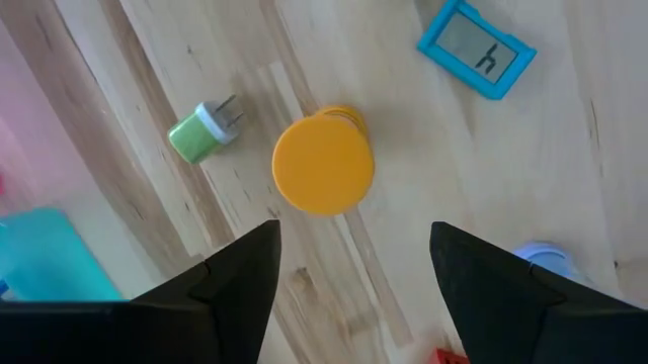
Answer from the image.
Say the depth of the yellow-capped sand timer @ (323, 161). Tell me briefly. Answer: That's 138 millimeters.
Not the length, the width: how wide is the green plug adapter @ (203, 131)? Tell me briefly. Answer: Somewhere near 28 millimeters.
how long is the green plug adapter @ (203, 131) actually, not in the image
Tell me briefly. Answer: Roughly 52 millimeters at its longest.
How far apart, point to point, are the yellow-capped sand timer @ (323, 161) and the green plug adapter @ (203, 131)? Tell me briefly. Answer: 110 millimeters or so.
